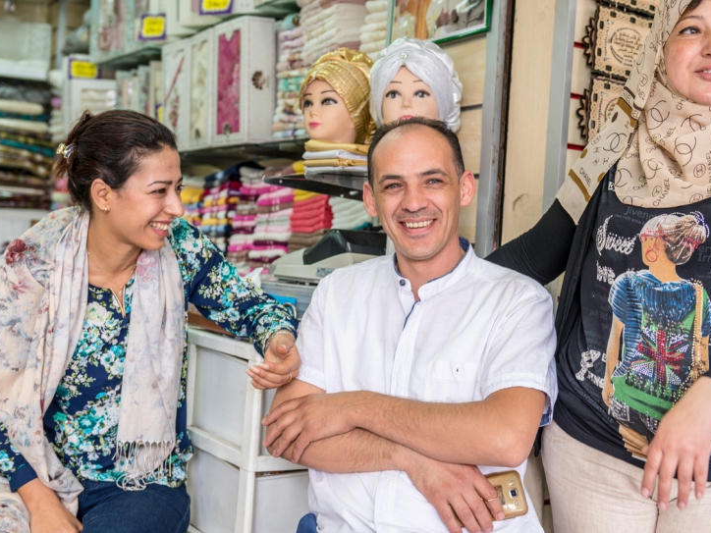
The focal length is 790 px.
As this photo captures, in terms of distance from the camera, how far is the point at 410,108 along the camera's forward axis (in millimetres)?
2219

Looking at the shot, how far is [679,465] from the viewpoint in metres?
1.25

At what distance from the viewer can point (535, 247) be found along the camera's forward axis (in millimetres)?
1888

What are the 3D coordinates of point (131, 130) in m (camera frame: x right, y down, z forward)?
(-0.55, -0.34, 1.96)

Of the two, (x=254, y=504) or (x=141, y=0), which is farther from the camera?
(x=141, y=0)

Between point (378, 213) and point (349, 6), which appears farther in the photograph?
point (349, 6)

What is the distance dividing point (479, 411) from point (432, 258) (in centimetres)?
40

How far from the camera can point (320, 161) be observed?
2.38 metres

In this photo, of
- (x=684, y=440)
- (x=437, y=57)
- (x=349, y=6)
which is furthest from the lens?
(x=349, y=6)

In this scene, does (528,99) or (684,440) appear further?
(528,99)

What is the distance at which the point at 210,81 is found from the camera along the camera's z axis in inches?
160

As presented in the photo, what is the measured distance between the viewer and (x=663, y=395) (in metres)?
1.45

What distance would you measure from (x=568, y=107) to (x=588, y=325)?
744mm

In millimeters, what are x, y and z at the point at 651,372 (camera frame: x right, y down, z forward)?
(550, 197, 1469)

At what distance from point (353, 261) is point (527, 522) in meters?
1.03

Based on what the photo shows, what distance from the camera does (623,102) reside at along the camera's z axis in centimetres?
171

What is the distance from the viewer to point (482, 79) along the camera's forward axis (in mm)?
2335

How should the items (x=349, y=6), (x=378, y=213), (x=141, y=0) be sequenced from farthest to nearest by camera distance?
(x=141, y=0) → (x=349, y=6) → (x=378, y=213)

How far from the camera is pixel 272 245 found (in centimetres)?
358

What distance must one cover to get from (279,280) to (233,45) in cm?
159

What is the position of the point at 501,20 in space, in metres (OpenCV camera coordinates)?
(0.42, -0.71, 2.27)

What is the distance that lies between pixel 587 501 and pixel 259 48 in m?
2.82

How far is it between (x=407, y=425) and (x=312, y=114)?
1.27 metres
